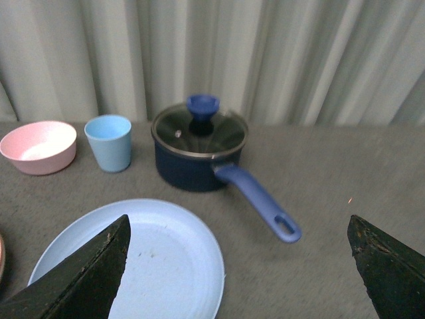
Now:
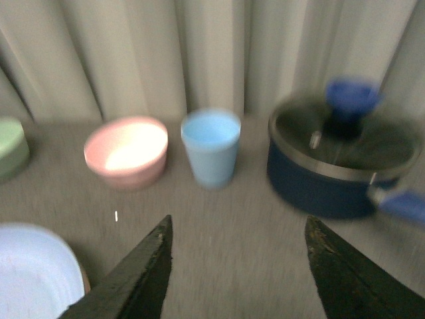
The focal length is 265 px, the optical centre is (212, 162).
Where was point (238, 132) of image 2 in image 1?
[130, 129]
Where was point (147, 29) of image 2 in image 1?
[58, 47]
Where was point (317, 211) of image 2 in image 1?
[184, 184]
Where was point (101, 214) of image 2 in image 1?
[15, 195]
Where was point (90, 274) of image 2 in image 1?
[3, 237]
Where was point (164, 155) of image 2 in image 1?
[73, 148]
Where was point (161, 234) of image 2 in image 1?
on the gripper
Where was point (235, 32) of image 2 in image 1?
[133, 55]
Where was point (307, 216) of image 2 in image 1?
[180, 189]
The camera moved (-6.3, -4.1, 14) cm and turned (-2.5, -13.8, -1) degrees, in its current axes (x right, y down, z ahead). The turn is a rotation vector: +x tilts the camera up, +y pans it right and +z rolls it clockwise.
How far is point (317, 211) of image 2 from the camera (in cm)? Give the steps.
Same point in image 1: (184, 184)
Lens distortion: small
Corrected for the turn = (184, 184) rotated by (2.5, 13.8, 1) degrees = (248, 172)
Parallax in x = 248 - 317 = -69 px
Pixels from centre = 248 - 212 = 36 px
Depth = (focal length × move right - pixels from centre × move ahead) / parallax = (265 × (-6.3) - 36 × 14) / (-69) = (-1669.5 - 504) / (-69) = -2173.5 / (-69) = 31.5 cm
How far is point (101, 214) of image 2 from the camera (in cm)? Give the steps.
Same point in image 1: (15, 195)
Lens distortion: small
Corrected for the turn = (15, 195) rotated by (2.5, 13.8, 1) degrees = (101, 177)
Parallax in y = 177 - 214 = -37 px
Pixels from centre = 177 - 162 = 15 px
Depth = (focal length × move down - pixels from centre × move ahead) / parallax = (265 × (-4.1) - 15 × 14) / (-37) = (-1086.5 - 210) / (-37) = -1296.5 / (-37) = 35.0 cm
